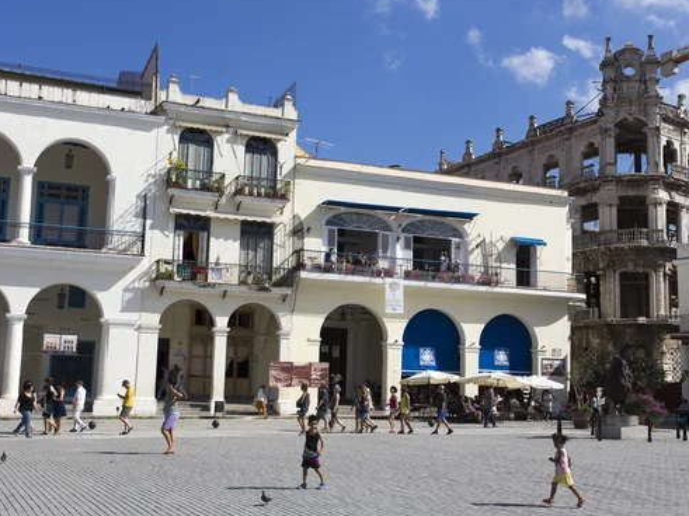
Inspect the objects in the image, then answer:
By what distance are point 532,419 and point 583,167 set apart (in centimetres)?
2095

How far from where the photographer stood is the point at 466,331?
3711cm

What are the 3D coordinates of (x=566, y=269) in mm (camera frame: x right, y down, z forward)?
(10467, 564, 40058)

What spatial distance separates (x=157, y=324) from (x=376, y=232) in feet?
33.0

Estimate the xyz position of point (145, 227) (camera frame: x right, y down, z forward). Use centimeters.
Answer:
(-749, -113, 3236)

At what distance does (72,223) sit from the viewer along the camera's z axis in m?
33.2

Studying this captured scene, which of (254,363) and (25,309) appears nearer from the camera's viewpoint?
(25,309)

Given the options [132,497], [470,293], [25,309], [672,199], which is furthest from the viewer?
[672,199]

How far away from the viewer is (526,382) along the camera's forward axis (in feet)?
109

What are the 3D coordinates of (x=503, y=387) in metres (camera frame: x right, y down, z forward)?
(6.88, 5.63, 36.87)

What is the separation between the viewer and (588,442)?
23928mm

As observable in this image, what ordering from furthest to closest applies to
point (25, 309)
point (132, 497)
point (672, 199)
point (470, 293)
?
point (672, 199) → point (470, 293) → point (25, 309) → point (132, 497)

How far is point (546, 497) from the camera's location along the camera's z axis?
13283mm

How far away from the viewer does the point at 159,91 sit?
3411 centimetres

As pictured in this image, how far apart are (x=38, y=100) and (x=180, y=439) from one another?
1504cm

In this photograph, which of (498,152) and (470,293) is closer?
(470,293)

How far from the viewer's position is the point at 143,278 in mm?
32228

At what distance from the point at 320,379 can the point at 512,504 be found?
66.1 ft

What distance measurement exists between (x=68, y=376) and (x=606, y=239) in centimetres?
3064

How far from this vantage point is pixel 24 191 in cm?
3066

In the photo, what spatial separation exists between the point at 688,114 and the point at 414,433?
34.8 m

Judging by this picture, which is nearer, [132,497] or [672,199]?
[132,497]

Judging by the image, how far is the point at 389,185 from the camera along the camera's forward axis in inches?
1445
